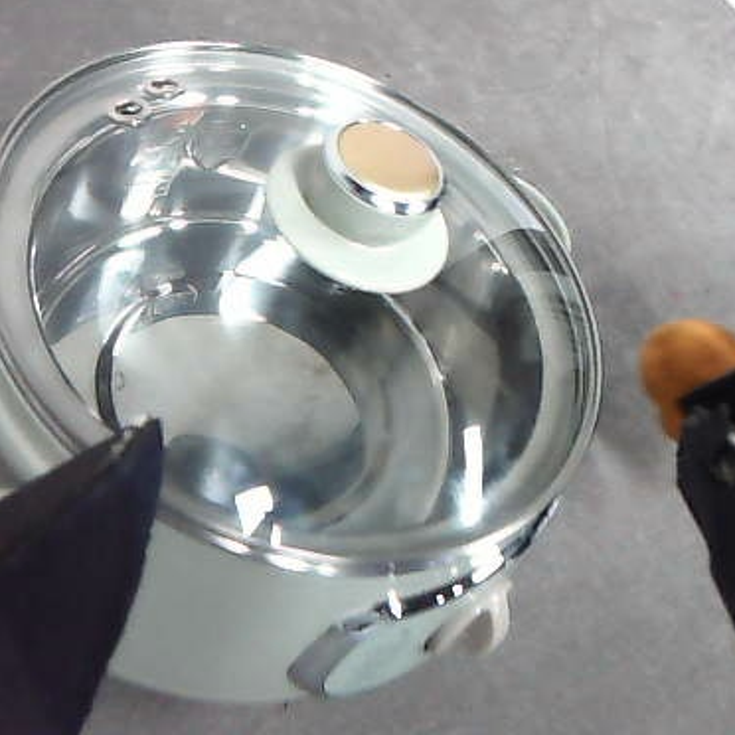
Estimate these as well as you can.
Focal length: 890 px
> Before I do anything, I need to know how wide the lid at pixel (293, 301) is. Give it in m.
Approx. 0.234m
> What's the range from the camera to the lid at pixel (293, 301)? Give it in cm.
Approx. 44.0cm
